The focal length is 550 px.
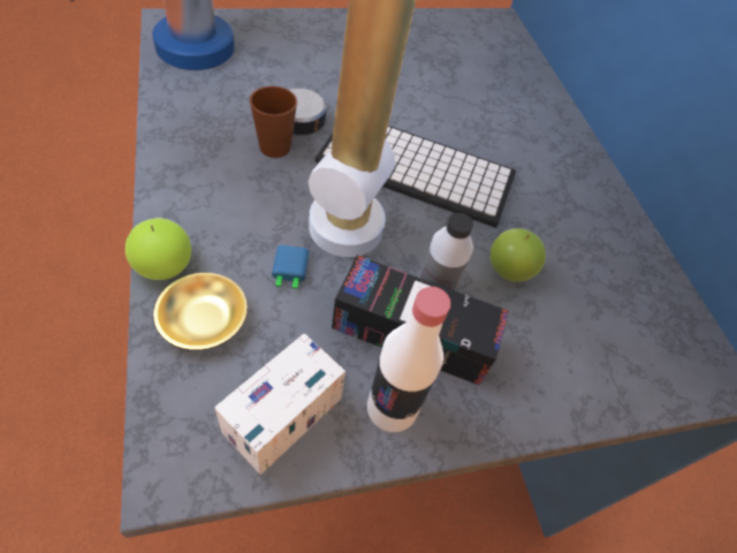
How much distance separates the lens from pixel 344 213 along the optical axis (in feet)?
2.307

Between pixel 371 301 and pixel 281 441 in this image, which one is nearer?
pixel 281 441

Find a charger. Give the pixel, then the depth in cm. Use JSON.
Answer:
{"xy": [290, 264], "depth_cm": 72.8}

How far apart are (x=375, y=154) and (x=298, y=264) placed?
0.181 metres

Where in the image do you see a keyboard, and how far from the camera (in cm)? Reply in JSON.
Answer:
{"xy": [445, 176], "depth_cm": 86.6}

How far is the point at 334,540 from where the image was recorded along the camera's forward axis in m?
1.289

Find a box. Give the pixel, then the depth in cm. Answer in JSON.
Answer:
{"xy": [281, 402], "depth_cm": 55.7}

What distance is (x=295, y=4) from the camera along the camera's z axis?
2628 mm

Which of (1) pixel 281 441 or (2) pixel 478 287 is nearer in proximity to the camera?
(1) pixel 281 441

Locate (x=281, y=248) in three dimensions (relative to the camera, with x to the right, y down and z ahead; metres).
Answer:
(-0.118, -0.038, 0.742)

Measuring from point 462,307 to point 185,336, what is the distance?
0.335 meters

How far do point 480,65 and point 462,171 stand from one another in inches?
13.14

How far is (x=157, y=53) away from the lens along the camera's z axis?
3.207 ft

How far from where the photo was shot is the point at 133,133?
1998 millimetres

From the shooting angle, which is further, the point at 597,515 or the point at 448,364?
the point at 597,515

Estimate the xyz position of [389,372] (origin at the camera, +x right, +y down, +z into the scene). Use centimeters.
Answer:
(2.0, 9.2, 52.8)

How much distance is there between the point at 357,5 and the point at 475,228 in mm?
406

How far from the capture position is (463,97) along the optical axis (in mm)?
1016

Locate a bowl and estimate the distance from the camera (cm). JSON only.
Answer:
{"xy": [200, 310], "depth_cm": 69.0}

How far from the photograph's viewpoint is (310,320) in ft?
2.308

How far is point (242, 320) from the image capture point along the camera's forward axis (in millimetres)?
664
